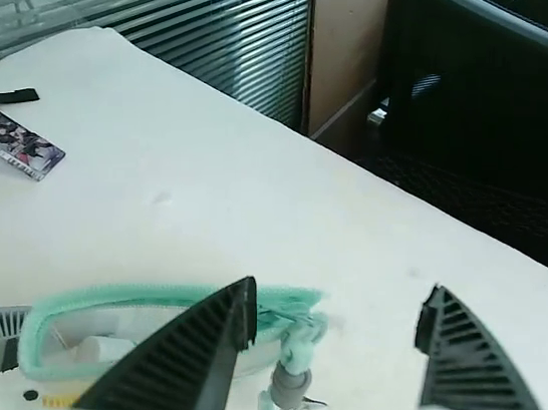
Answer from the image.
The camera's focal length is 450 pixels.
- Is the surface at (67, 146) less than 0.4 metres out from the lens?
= nope
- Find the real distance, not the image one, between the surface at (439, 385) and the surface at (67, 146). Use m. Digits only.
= 0.529
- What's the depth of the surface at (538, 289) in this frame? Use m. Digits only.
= 0.444
